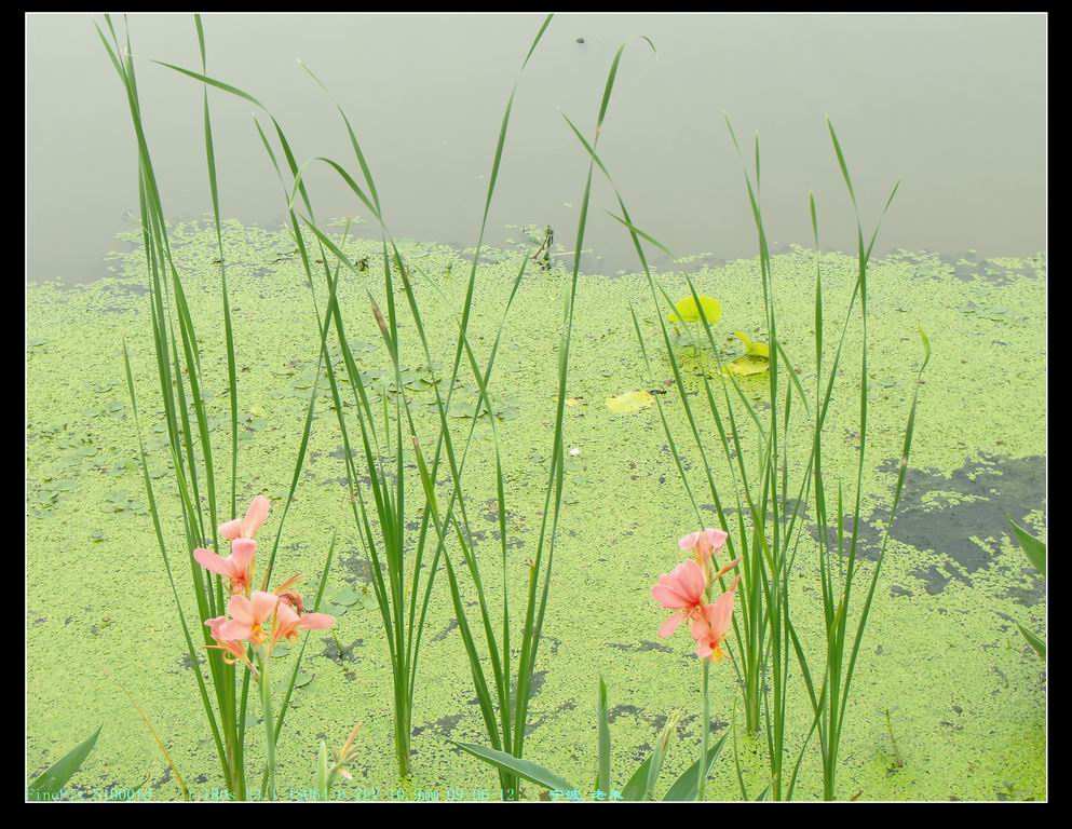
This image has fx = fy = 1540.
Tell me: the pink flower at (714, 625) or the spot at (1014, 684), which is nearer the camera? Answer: the pink flower at (714, 625)
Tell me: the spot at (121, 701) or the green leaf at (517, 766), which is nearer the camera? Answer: the green leaf at (517, 766)
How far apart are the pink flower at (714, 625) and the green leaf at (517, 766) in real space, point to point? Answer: 0.38 metres
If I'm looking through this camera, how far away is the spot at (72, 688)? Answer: 3.31 metres
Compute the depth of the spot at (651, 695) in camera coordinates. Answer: 3.24 metres
